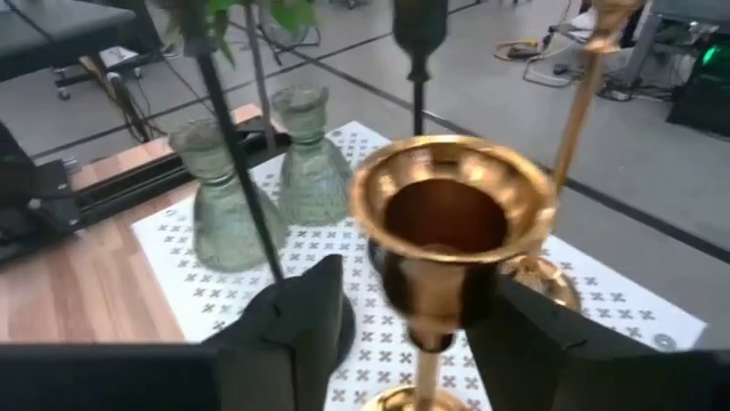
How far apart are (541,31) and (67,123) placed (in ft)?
12.861

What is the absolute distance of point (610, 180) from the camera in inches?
71.91

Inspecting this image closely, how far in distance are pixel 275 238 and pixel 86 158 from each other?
2.739 m

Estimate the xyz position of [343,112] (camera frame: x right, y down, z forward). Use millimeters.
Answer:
(-155, -665, 2593)

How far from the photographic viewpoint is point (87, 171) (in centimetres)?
63.8

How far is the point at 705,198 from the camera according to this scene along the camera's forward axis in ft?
5.557

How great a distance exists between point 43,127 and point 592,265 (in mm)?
3577

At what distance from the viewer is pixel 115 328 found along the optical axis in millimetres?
410

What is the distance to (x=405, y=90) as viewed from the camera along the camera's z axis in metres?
2.742

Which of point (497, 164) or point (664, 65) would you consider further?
point (664, 65)

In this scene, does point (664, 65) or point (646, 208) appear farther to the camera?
point (664, 65)

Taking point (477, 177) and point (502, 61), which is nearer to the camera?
point (477, 177)

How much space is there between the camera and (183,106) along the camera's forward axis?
108.08 inches

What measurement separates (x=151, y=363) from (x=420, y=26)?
15.2 centimetres

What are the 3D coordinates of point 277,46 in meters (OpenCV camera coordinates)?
(-0.855, -1.564, 3.589)

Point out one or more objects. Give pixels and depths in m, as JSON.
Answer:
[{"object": "gold holder", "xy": [445, 228], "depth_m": 0.092}]

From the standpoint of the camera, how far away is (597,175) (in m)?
1.864

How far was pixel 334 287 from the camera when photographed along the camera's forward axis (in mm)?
88
